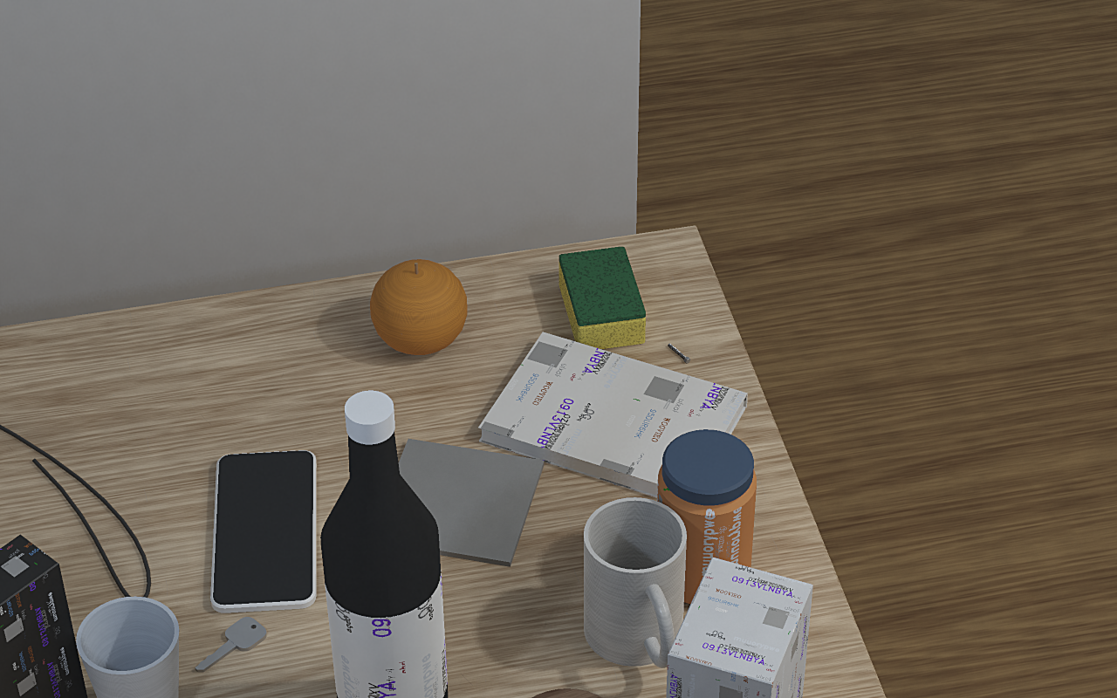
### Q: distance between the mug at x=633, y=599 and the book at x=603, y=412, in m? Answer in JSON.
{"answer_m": 0.25}

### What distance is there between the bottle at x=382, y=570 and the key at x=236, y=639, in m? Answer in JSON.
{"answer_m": 0.25}

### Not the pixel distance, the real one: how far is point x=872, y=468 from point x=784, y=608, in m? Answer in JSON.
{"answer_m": 1.21}

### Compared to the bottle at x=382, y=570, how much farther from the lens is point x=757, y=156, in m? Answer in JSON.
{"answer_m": 1.62}

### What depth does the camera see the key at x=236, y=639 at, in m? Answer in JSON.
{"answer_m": 1.76}

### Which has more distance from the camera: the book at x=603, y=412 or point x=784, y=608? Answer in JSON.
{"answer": "book at x=603, y=412"}

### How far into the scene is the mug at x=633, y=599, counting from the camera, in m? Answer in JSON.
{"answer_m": 1.70}

